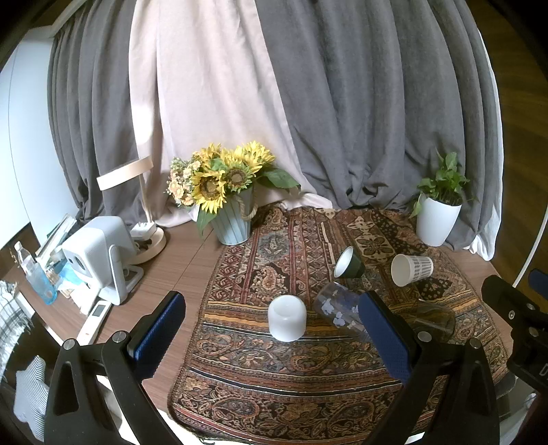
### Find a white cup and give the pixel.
(286,317)

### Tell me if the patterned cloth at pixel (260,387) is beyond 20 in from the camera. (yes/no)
No

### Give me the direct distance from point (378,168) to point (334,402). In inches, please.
22 in

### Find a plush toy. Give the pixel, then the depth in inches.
Not found

